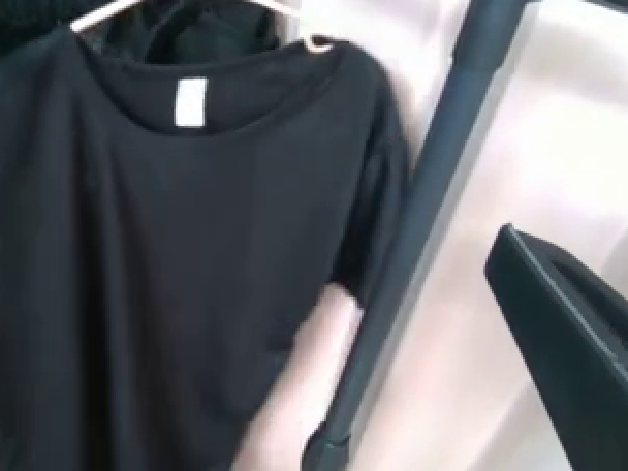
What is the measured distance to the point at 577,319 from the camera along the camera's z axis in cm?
12.4

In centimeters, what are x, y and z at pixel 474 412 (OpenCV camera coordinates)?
(18.1, 20.6, 80.0)

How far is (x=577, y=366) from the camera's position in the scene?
126 mm

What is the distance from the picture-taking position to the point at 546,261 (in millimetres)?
135

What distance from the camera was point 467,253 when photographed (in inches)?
27.40

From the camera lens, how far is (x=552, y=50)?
1.801 ft

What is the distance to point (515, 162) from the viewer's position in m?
0.62

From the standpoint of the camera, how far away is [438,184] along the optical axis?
0.35 m

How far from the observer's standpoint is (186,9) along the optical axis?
527 millimetres

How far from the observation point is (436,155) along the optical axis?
34.1 cm
